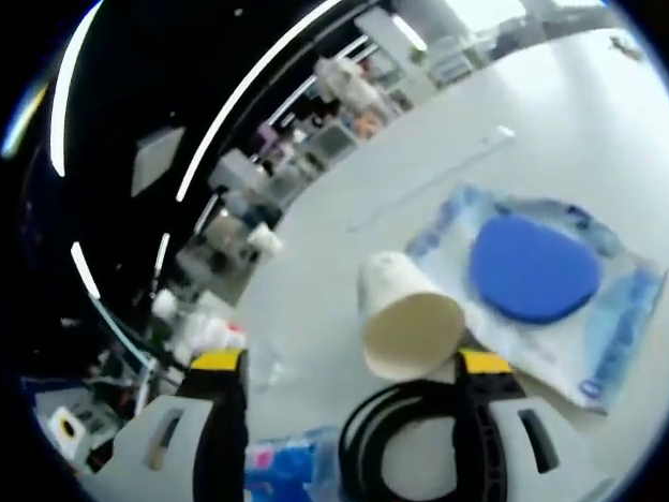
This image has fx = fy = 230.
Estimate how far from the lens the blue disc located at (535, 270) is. ~4.2in
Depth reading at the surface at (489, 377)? ~2.6in
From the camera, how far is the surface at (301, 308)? ~13.2in
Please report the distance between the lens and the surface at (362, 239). ~13.1in
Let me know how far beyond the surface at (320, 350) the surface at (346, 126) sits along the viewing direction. ~64.8in
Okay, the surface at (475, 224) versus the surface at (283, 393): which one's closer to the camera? the surface at (475, 224)
